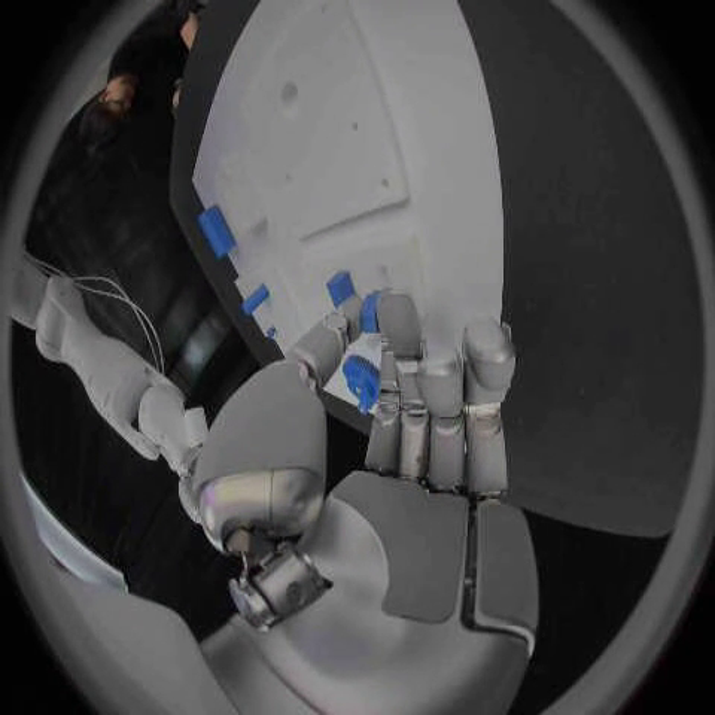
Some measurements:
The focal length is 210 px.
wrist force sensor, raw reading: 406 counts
### Is the distance from the camera to pixel (480,200) greater than the distance to pixel (429,277)? Answer yes or no.
no

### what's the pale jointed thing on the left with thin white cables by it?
a robot arm

### How far is the task board at pixel (358,134) from where the picture was taken? Reply in plain English.
The task board at pixel (358,134) sits 8.5 cm from the camera.

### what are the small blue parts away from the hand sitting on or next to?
the light grey-white board

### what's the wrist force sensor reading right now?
The wrist force sensor reads 406 counts.

### Would you say pixel (438,270) or pixel (292,252) is farther from the camera? Reply in plain English.
In this photo, of pixel (438,270) and pixel (292,252), the more distant one is pixel (292,252).

### Depth-wise, pixel (525,377) or pixel (398,145): which comes first? Reply in plain English.
Between pixel (525,377) and pixel (398,145), the one more in the foreground is pixel (398,145).

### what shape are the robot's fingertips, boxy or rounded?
rounded

